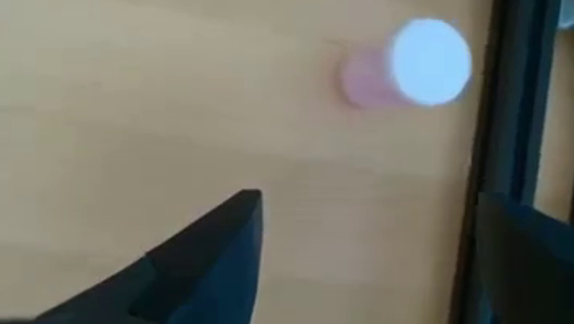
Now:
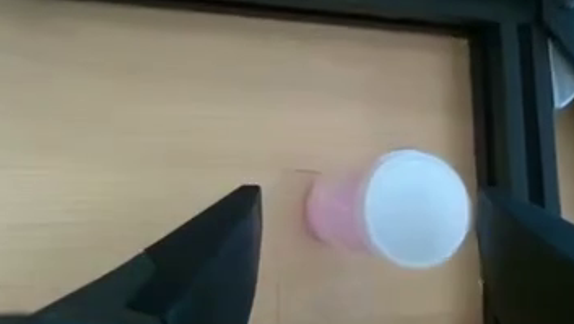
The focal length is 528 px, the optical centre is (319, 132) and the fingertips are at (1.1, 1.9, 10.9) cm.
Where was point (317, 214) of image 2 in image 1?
[348, 82]
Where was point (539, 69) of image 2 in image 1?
out of view
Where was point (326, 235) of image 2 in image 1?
[354, 99]
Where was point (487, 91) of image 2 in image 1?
[504, 6]
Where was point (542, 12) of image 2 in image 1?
out of view
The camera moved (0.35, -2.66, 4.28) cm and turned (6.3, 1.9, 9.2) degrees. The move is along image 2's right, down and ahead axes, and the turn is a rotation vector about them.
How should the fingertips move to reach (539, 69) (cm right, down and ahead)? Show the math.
In image 1: out of view, so can't triangulate
Depth by eye ≈ 19.1 cm
Right of the camera = (x - centre x) · depth / focal length = (539 - 319) · 19.1 / 528 = 8.0 cm
Down from the camera = (y - centre y) · depth / focal length = (69 - 132) · 19.1 / 528 = -2.3 cm
From the fingertips = (right, down, depth) - fingertips = (8.0, -2.3, 19.1) - (1.1, 1.9, 10.9) = (6.9, -4.2, 8.2) cm
Between the fingers? no
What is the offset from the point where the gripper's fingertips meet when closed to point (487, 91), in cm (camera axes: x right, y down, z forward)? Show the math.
In image 1: (504, 6)
Lens distortion: small
With the camera's turn undone = (504, 6) rotated by (-6.3, -1.9, -9.2) degrees = (464, 41)
Disparity in y = 41 - 91 = -50 px
Pixels from centre = 41 - 132 = -91 px
Depth = (focal length · move down - pixels from centre · move ahead) / disparity = (528 · (-2.66) - (-91) · 4.28) / (-50) = (-1404.48 - (-389.48)) / (-50) = -1015 / (-50) = 20.3 cm
Right of the camera = (x - centre x) · depth / focal length = (487 - 319) · 20.3 / 528 = 6.5 cm
Down from the camera = (y - centre y) · depth / focal length = (91 - 132) · 20.3 / 528 = -1.6 cm
From the fingertips = (right, down, depth) - fingertips = (6.5, -1.6, 20.3) - (1.1, 1.9, 10.9) = (5.4, -3.5, 9.4) cm
Between the fingers? no
